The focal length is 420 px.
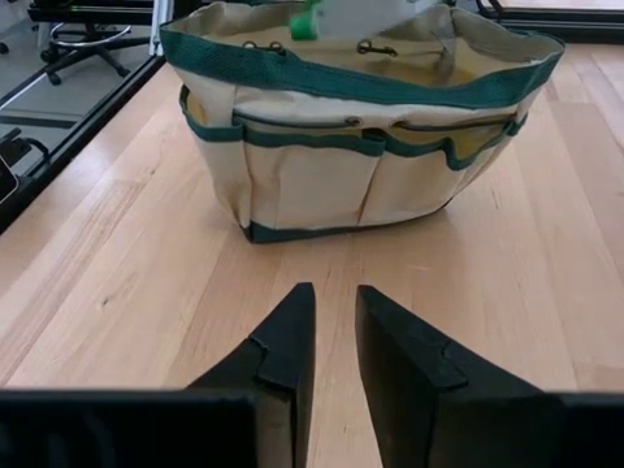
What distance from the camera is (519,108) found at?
0.245 meters

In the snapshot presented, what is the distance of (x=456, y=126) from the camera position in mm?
246

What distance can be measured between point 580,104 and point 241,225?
15.29 inches

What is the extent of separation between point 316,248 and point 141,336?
134mm

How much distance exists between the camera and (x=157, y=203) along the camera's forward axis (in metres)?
0.355

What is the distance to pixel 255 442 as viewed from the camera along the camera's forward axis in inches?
1.33

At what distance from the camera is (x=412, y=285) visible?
0.952 feet

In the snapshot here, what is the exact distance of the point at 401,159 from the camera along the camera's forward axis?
0.266m

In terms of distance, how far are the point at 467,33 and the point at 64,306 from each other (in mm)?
333

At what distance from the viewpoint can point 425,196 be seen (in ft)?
0.983

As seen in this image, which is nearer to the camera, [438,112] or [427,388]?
[427,388]

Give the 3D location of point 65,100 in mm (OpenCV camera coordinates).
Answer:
(-1314, -711, 2194)

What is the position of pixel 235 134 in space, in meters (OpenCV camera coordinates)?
(-0.045, -0.059, 0.250)

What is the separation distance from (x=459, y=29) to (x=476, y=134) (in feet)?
0.298

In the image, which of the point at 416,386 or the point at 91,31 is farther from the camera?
the point at 91,31

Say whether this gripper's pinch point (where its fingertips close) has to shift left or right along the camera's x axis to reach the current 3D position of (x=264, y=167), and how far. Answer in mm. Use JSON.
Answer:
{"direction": "left", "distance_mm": 38}

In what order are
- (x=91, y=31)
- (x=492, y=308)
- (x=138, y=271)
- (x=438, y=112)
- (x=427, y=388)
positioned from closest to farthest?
1. (x=427, y=388)
2. (x=438, y=112)
3. (x=492, y=308)
4. (x=138, y=271)
5. (x=91, y=31)

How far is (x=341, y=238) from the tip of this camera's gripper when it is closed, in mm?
214

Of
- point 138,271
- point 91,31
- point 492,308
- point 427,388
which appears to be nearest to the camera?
point 427,388

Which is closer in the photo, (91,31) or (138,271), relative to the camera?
(138,271)

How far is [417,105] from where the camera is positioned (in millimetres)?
232

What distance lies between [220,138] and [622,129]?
398 millimetres

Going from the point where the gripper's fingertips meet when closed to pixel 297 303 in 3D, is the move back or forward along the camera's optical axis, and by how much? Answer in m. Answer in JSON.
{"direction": "back", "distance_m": 0.018}

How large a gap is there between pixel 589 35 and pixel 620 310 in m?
0.453

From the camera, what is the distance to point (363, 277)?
295mm

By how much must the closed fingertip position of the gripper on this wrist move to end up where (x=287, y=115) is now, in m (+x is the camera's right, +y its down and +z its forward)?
(-0.021, -0.084, 0.124)

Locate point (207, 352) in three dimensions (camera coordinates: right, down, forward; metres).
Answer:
(-0.064, 0.073, 0.256)
